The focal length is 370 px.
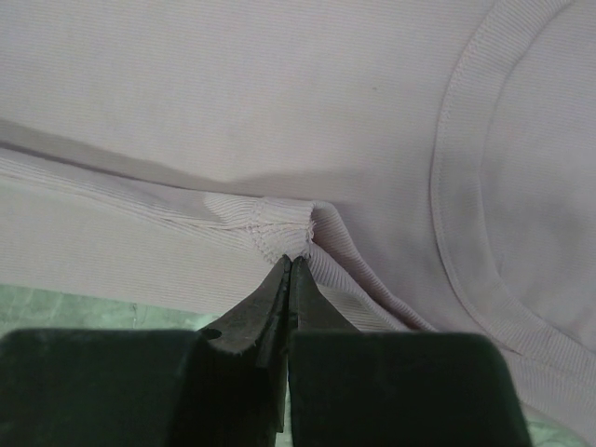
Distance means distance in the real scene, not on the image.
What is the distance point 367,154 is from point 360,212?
0.03 metres

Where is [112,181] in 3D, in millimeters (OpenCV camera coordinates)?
(-95, -20, 179)

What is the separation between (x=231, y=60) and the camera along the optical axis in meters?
0.17

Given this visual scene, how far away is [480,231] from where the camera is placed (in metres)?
0.19

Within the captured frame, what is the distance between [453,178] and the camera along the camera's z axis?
0.18 metres

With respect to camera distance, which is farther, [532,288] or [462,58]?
[532,288]

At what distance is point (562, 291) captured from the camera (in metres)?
0.20

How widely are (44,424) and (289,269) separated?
10.3 cm

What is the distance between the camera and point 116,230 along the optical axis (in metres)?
0.19

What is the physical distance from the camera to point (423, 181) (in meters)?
0.18

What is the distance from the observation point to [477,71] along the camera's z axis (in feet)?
0.56

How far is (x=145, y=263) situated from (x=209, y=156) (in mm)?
66

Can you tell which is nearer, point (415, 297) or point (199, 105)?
point (199, 105)

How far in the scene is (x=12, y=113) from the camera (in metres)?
0.18

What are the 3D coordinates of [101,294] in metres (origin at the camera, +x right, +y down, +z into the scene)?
(-0.110, 0.040, 0.196)

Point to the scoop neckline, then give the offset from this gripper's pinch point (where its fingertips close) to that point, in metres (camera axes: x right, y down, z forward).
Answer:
(456, 205), offset (0.082, -0.027, 0.037)

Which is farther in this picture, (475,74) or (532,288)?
(532,288)

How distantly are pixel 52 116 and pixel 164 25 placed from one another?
0.07m
